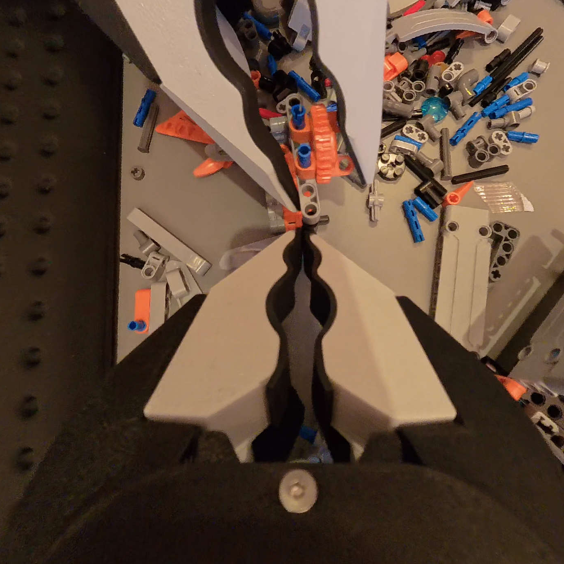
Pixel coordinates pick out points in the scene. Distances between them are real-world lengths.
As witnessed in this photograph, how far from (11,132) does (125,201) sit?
0.219 feet

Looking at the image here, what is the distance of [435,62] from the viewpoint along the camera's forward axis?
0.186 m

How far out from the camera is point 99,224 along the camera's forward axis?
182 millimetres

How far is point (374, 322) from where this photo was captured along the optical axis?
85 mm

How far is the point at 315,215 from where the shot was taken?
5.04 inches

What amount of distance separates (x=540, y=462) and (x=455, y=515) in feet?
0.072

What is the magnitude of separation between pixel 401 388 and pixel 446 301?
110mm

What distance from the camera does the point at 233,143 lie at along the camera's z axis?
0.369 ft

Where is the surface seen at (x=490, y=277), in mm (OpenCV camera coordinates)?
(107, -3, 161)

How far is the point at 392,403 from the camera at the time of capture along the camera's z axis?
6.6cm

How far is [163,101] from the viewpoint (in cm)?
20.2

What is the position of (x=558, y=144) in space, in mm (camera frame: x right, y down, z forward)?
(159, -79, 174)

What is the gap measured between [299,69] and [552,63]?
0.502 feet

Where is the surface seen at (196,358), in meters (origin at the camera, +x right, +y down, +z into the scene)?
(-0.019, 0.017, 0.077)

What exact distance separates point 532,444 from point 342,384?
0.035 meters

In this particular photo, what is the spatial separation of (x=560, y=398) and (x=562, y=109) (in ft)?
0.532

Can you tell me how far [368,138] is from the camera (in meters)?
0.112

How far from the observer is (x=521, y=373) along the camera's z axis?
122 millimetres
